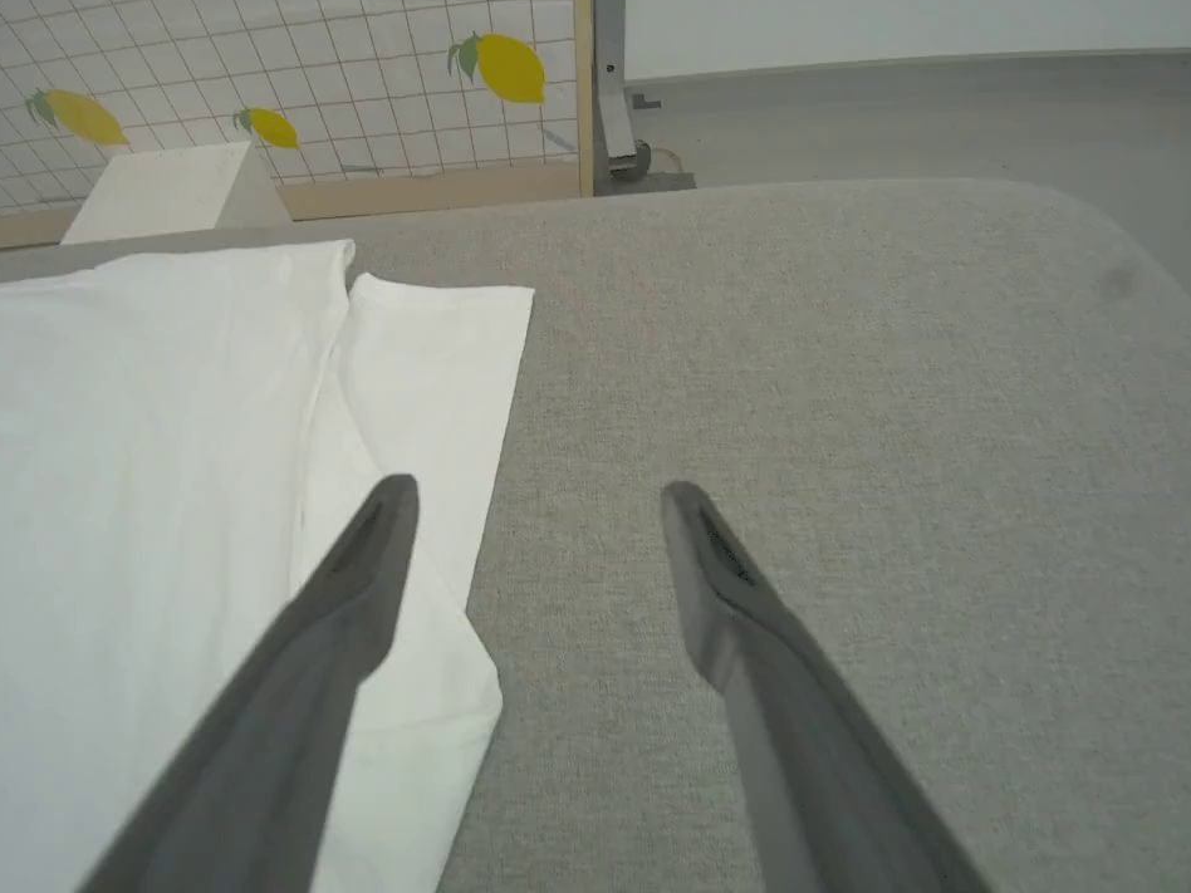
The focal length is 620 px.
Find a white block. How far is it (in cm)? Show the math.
Position in the image: (200, 187)
Edge pixels: (87, 199), (272, 182)
Span in the image = sqrt((272 - 87)^2 + (199 - 182)^2) = 186 px
True span ≈ 25.0 cm
Depth = focal length * true span / span in the image = 620 * 25.0 / 186 = 83.3 cm
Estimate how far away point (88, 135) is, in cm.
86.3
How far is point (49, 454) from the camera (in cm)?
31.3
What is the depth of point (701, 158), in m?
0.95
